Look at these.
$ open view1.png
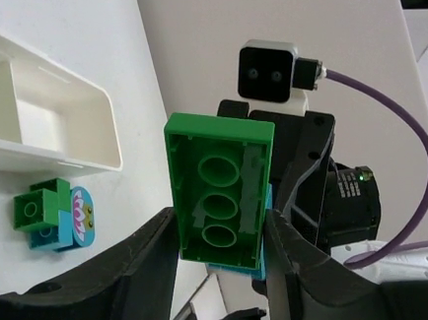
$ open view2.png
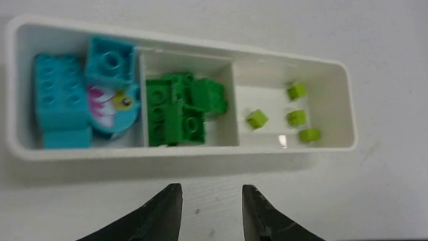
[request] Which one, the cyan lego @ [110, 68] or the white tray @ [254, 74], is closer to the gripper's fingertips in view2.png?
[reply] the cyan lego
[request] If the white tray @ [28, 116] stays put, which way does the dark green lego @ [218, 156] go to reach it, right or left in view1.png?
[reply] left
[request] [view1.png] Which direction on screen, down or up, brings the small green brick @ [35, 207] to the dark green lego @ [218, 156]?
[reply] up
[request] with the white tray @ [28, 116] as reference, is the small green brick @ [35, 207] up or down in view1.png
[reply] down
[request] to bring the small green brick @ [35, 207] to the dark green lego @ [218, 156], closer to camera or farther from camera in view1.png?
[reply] closer
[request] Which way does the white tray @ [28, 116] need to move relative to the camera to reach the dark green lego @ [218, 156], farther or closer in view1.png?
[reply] closer
